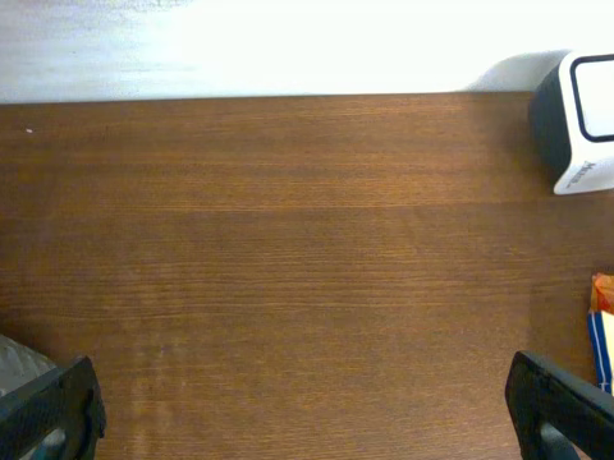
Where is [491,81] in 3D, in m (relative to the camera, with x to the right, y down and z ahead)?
(0.214, -0.172, 0.478)

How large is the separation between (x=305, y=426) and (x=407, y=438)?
86mm

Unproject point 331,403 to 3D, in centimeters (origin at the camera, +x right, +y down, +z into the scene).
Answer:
(2.1, 14.9, 35.5)

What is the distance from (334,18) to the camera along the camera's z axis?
0.397m

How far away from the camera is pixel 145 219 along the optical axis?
0.423 metres

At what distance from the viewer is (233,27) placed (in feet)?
1.321

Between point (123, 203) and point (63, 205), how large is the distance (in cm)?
6.3

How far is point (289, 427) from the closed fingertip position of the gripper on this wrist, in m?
0.285

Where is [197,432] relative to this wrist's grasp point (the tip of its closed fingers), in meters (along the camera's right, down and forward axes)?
(-0.091, 0.136, 0.250)

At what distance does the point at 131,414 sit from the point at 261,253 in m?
0.180

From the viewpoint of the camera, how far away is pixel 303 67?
0.451 m

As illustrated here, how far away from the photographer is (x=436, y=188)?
0.440 m

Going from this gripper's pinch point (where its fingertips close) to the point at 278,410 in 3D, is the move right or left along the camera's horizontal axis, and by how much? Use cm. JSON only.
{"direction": "left", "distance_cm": 2.4}

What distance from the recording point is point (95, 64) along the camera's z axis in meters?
0.440

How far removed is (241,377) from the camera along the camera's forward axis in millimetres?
363

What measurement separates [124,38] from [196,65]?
0.073 m

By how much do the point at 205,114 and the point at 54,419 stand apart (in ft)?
1.429

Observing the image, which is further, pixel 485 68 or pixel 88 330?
pixel 485 68

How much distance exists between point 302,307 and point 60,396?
311 millimetres

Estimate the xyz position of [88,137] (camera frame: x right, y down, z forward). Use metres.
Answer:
(-0.244, -0.104, 0.462)

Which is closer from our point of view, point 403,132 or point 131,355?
point 131,355

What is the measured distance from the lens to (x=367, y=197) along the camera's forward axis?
1.425 ft

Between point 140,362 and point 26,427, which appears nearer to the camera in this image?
point 26,427

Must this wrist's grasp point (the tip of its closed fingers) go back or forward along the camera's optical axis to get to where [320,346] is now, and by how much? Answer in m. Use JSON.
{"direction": "forward", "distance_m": 0.279}

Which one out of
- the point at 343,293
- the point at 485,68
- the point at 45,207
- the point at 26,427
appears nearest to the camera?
the point at 26,427

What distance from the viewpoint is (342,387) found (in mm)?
360

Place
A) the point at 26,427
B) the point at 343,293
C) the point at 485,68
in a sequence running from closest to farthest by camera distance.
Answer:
the point at 26,427
the point at 343,293
the point at 485,68
